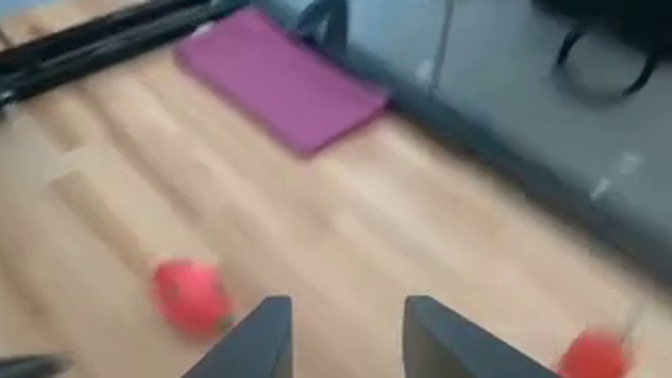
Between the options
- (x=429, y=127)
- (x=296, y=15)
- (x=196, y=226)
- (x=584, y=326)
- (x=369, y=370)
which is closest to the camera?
(x=369, y=370)

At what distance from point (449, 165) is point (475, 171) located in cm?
2.5

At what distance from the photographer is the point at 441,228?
57.7 cm

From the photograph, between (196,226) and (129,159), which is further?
(129,159)

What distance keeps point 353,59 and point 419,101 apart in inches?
3.92

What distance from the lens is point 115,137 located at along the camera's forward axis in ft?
2.068

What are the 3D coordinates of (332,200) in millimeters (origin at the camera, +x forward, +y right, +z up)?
(591, -4, -10)

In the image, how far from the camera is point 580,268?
557 millimetres

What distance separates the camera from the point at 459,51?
94.75 inches

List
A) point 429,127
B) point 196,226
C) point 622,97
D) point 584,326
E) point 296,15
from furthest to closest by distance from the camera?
point 622,97 > point 296,15 > point 429,127 > point 196,226 > point 584,326

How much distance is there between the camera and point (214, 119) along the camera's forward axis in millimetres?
663

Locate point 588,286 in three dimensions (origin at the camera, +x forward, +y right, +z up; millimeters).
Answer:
(543, 205, -80)

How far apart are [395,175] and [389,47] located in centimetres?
183.6

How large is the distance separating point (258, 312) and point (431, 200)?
1.682ft

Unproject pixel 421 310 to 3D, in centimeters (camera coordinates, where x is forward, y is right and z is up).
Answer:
(10.1, 1.3, -1.9)

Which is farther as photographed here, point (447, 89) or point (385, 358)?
point (447, 89)

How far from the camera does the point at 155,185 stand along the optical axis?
1.922 feet

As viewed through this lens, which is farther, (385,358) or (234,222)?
(234,222)

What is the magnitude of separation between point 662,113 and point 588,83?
0.829 ft

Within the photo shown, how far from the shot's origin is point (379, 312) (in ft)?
1.660

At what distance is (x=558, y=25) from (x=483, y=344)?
271.4 cm

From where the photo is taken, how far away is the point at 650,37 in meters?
2.435

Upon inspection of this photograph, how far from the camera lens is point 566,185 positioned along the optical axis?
61.1 centimetres
